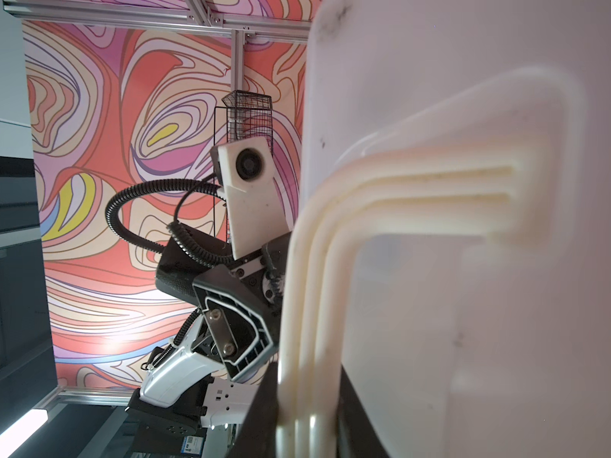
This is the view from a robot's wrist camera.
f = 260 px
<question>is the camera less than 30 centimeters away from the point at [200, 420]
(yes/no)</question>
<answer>no</answer>
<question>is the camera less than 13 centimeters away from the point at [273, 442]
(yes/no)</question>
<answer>yes</answer>
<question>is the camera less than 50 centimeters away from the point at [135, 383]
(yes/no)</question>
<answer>no</answer>
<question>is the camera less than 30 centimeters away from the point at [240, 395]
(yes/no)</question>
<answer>no</answer>
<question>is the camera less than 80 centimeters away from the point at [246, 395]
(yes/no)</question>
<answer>yes</answer>
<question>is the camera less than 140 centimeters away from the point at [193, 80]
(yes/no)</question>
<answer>yes</answer>
